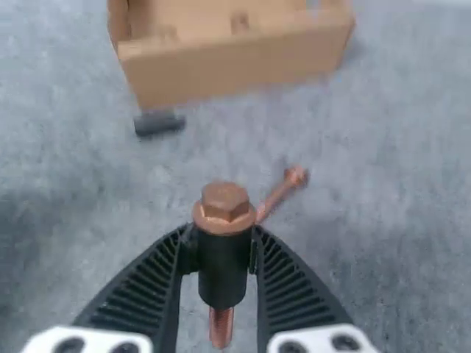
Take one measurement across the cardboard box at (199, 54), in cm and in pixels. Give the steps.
Actual size ~ 18.9 cm
Edges: (117, 54), (342, 54)
Size in the image = 342 - 117 = 225 px
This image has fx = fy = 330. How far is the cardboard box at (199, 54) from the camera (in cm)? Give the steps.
Depth = focal length * actual size / size in the image = 330 * 18.9 / 225 = 27.7 cm
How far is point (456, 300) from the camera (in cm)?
22.4
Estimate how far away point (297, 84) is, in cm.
31.8
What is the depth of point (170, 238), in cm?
11.4
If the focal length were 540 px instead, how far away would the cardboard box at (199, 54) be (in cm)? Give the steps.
Depth = focal length * actual size / size in the image = 540 * 18.9 / 225 = 45.4 cm
